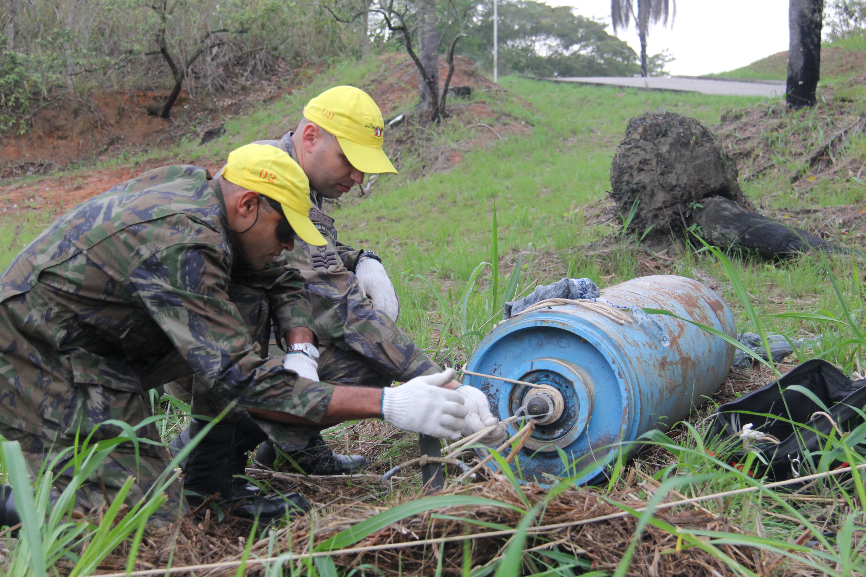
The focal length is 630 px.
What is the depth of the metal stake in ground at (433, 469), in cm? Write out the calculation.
Edge pixels: (429, 435), (434, 491)
Actual span ≈ 16.9 cm
Span in pixels = sqrt((434 - 429)^2 + (491 - 435)^2) = 56 px
Depth = focal length * actual span / span in pixels = 630 * 16.9 / 56 = 190.1 cm
